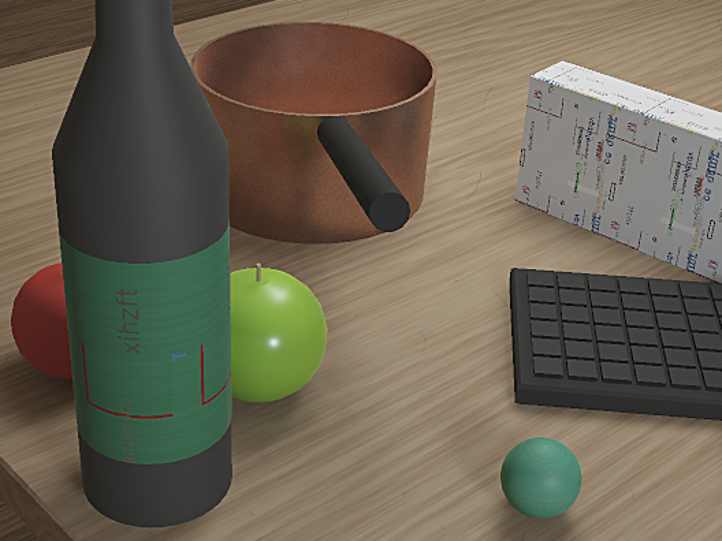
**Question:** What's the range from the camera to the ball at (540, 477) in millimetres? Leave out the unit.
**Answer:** 610

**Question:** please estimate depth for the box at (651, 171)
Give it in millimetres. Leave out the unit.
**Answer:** 837

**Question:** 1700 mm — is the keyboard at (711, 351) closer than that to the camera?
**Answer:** yes

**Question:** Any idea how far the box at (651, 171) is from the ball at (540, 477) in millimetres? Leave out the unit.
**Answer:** 299

